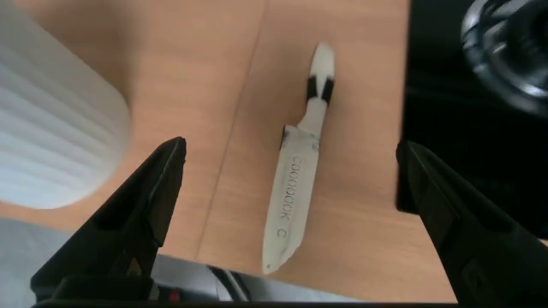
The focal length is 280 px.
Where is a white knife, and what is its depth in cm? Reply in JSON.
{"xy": [292, 192], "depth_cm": 30.9}
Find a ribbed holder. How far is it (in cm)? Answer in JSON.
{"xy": [51, 128], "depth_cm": 22.8}
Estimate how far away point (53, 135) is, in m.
0.231
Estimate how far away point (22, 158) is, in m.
0.217
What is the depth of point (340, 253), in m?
0.301
